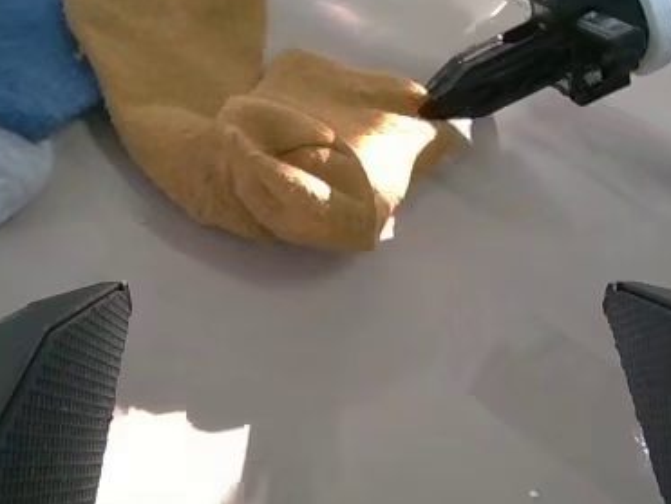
**depth from camera for the point at (49, 29)
Tell me briefly.**
The depth is 28.3cm.

**Figure out the depth difference between the point at (599, 60) and the closer point at (31, 167)
Tell me briefly.**
The gap is 9.9cm.

**Depth to the point at (91, 132), please. Tell me briefly.**
It's about 26.5cm away.

**The point at (639, 400) and the point at (662, 40): which of them is farther from the lens? Tell me briefly.**
I'd go with the point at (662, 40).

**what is distance of the point at (113, 6) to the camera
Tell me briefly.**
Somewhere near 29.3cm.

**Using depth, how far is the point at (91, 132) from the point at (113, 6)? Tell me briefly.**
Best guess: 6.4cm.

**Between the point at (599, 60) and the point at (31, 167), what's the distance? Tell me briefly.**
Straight line: 24.8cm.

